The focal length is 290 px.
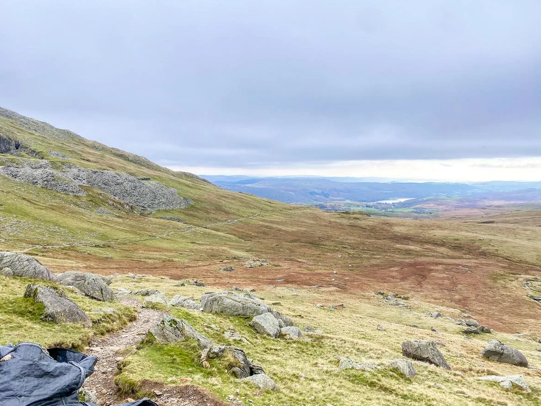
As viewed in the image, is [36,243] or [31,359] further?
[36,243]

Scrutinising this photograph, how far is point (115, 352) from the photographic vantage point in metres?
17.5

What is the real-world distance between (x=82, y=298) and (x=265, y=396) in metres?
20.2

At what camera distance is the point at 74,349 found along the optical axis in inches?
659

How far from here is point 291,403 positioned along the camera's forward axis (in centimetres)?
1442

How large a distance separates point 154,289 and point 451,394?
111 ft

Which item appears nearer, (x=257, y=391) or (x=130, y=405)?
(x=130, y=405)

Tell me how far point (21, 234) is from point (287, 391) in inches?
3172

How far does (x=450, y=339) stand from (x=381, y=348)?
15223 millimetres

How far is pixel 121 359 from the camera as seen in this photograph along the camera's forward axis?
16.4 metres

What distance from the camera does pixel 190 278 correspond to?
58.9 meters

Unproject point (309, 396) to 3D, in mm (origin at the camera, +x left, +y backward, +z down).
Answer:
(-2126, -16011, 10698)

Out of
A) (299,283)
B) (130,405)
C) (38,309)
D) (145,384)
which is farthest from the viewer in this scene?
(299,283)

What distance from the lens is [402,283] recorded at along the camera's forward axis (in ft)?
241

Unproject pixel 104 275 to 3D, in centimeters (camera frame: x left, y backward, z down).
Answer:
(2895, -5043, 1289)

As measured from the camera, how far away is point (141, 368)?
14954 millimetres

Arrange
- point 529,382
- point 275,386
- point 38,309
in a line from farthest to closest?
point 529,382, point 38,309, point 275,386

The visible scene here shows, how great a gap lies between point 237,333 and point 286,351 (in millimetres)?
4724

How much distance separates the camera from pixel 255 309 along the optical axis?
1245 inches

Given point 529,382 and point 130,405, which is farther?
point 529,382

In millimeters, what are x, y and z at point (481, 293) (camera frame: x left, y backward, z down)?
(-49122, -68728, 21310)

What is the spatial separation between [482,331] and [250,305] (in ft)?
120

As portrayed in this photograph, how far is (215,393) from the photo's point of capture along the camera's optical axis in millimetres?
13431
